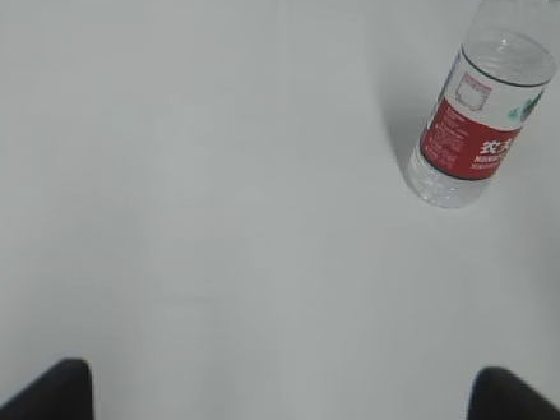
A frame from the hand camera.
The z-distance from the camera to the spot at pixel <63, 404> is 10.2 cm.
A straight line from the spot at pixel <240, 63> to the spot at pixel <447, 263> would be 25.9 cm long.
The spot at pixel <134, 8> sits 59.3 cm from the camera.
